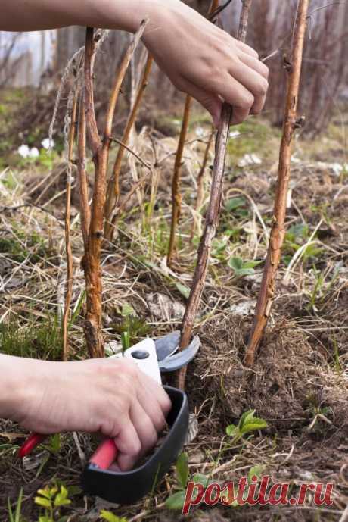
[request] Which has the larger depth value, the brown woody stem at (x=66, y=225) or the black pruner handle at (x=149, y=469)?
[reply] The brown woody stem.
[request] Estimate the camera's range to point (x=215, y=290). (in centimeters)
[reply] About 123.8 centimeters.
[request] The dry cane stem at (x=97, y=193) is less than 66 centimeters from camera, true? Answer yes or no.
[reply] No.
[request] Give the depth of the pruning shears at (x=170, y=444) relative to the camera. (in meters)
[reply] About 0.831 meters.
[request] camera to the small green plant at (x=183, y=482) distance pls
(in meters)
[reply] About 0.862 meters.
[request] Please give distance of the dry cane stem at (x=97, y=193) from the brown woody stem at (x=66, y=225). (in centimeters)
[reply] About 9.5 centimeters.
